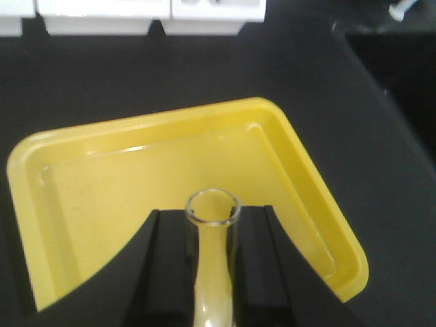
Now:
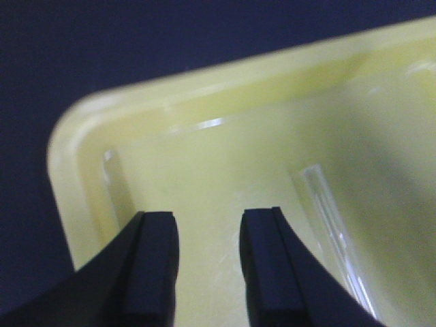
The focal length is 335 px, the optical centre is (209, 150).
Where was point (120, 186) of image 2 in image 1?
[52, 188]
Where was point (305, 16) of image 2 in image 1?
[180, 92]
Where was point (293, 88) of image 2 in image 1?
[168, 133]
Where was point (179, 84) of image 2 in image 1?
[94, 126]
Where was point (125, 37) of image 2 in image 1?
[61, 99]
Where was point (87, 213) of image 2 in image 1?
[30, 197]
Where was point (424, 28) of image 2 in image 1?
[247, 102]
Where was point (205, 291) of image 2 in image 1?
[104, 253]
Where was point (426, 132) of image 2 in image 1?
[253, 163]
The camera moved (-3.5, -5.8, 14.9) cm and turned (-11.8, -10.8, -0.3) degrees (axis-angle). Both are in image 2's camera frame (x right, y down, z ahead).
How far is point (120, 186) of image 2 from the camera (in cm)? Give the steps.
In image 1: (52, 188)
Lens distortion: small
With the camera's turn undone = (52, 188) rotated by (11.8, 10.8, 0.3) degrees = (124, 118)
Parallax in y = 118 - 186 = -68 px
Pixels from centre = 118 - 150 = -32 px
Depth = (focal length * move down - pixels from centre * move ahead) / parallax = (335 * (-5.8) - (-32) * 14.9) / (-68) = (-1943 - (-476.8)) / (-68) = -1466.2 / (-68) = 21.6 cm
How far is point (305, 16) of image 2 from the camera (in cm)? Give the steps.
In image 1: (180, 92)
Lens distortion: small
With the camera's turn undone = (180, 92) rotated by (11.8, 10.8, 0.3) degrees = (244, 17)
Parallax in x = 244 - 305 = -61 px
Pixels from centre = 244 - 209 = 35 px
Depth = (focal length * move right - pixels from centre * move ahead) / parallax = (335 * (-3.5) - 35 * 14.9) / (-61) = (-1172.5 - 521.5) / (-61) = -1694 / (-61) = 27.8 cm
